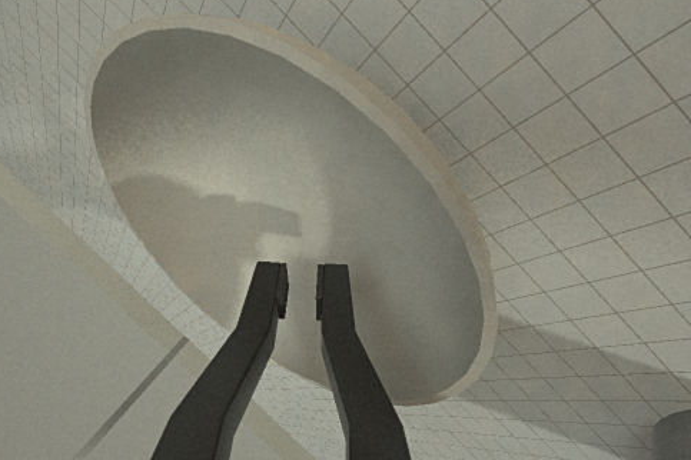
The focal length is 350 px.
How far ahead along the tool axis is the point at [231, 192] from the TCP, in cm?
4.8 cm
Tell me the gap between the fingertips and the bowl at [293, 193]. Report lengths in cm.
3.6 cm
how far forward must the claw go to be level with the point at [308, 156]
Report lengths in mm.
31 mm
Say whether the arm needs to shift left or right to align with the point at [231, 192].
left
